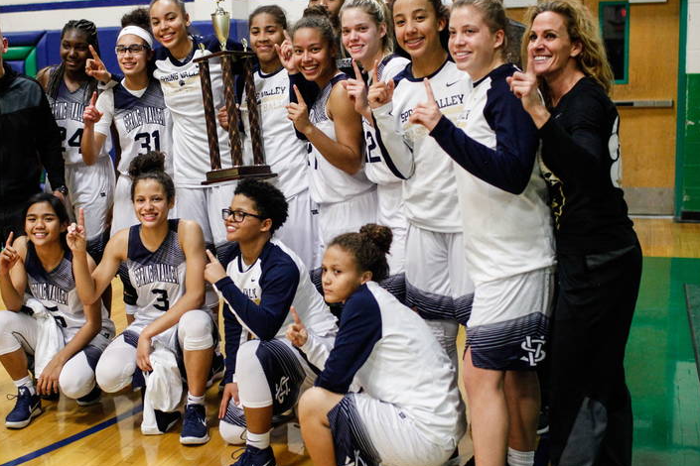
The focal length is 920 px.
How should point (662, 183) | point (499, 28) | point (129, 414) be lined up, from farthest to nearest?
1. point (662, 183)
2. point (129, 414)
3. point (499, 28)

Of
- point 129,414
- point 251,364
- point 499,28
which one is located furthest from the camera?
point 129,414

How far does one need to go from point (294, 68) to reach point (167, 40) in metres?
0.87

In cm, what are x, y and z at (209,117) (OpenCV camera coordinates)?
(-62, -51, 404)

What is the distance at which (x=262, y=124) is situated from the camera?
451cm

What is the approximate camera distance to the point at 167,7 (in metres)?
4.45

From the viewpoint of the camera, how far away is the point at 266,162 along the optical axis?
4490 millimetres

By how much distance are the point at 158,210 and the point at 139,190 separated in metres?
0.13

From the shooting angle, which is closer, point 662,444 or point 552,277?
point 552,277

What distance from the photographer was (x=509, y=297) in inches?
119

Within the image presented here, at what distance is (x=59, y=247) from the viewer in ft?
14.9

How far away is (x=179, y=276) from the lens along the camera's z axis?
440cm

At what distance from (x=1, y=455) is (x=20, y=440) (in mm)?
180

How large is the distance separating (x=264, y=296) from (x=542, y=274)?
1.22 meters

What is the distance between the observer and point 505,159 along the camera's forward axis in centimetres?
286

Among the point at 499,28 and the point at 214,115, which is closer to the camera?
the point at 499,28

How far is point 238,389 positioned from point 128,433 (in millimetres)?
793

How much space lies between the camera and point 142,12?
16.9 feet

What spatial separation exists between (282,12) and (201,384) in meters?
1.81

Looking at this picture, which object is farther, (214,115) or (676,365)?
(676,365)

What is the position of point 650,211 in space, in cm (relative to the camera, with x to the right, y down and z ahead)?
(297, -21, 931)

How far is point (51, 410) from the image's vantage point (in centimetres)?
453

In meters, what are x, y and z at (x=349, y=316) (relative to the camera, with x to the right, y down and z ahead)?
(0.00, 0.29, 3.20)
